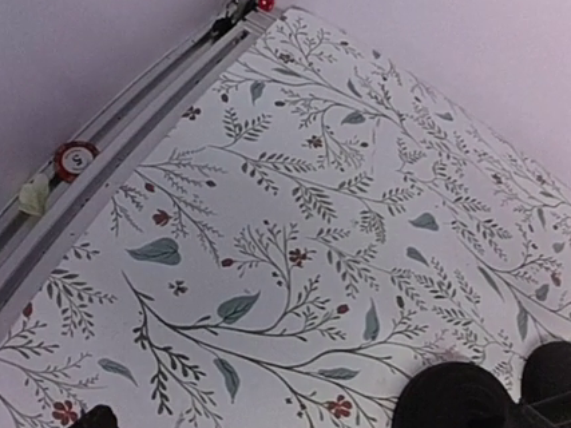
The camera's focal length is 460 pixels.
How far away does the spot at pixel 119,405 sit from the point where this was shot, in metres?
0.223 metres
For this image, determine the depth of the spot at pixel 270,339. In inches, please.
10.9 inches
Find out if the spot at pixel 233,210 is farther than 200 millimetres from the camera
yes
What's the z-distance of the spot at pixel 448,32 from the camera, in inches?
17.9 inches
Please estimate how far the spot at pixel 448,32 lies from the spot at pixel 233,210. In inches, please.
12.8 inches
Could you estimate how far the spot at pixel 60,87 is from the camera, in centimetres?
29.0 centimetres
